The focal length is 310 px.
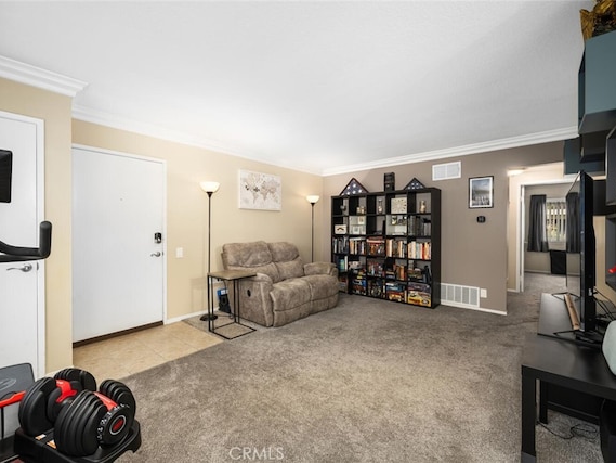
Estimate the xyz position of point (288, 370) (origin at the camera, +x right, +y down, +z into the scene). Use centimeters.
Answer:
(-17, 117, 259)

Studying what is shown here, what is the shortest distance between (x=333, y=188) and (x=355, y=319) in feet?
9.74

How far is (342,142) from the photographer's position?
171 inches

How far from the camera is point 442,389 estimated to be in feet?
7.68

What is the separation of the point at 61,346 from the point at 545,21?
162 inches

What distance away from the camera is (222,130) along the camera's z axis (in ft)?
12.3

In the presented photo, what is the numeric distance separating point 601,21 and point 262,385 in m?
2.86

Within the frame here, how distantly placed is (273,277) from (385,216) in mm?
2231

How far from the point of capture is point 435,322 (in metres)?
3.94

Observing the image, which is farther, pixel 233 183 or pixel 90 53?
pixel 233 183

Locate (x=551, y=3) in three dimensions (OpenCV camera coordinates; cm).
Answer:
(132, -124, 174)

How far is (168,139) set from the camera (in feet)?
12.3

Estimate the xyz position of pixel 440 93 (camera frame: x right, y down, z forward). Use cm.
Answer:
(119, -124, 284)

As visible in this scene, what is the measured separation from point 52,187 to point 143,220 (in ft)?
3.89

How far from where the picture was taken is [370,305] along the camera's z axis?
475cm

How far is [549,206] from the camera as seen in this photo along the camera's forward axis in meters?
8.01

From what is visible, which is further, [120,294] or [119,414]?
[120,294]

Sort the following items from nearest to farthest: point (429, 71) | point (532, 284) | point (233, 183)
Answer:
point (429, 71) → point (233, 183) → point (532, 284)

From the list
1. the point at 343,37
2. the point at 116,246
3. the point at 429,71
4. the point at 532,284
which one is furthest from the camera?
the point at 532,284

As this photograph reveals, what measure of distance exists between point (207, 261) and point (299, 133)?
2.13m

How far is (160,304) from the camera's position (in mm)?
3696

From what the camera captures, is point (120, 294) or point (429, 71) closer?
point (429, 71)

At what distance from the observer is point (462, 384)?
243cm
